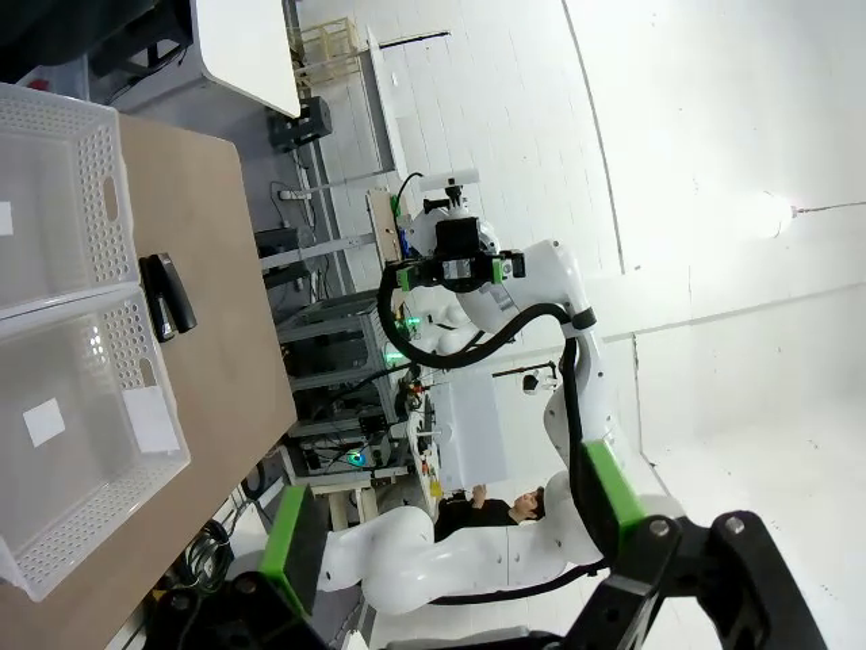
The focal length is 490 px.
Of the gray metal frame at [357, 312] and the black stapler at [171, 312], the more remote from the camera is the gray metal frame.
